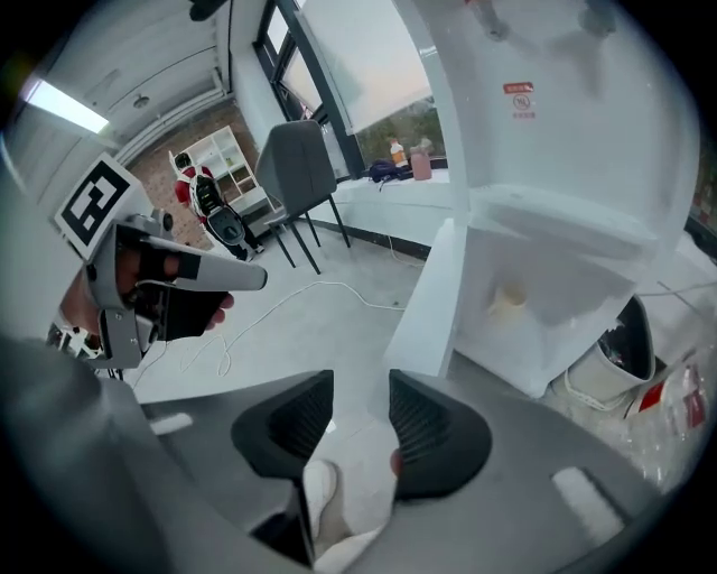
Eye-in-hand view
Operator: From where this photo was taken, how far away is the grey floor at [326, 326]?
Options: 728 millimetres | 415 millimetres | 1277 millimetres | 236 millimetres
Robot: 728 millimetres
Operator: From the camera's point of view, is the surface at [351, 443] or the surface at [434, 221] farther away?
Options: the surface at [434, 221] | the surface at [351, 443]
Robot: the surface at [434, 221]
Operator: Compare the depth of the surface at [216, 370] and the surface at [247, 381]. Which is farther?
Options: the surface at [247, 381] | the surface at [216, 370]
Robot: the surface at [216, 370]
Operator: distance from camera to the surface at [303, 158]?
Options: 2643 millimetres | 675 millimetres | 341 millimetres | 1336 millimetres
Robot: 675 millimetres
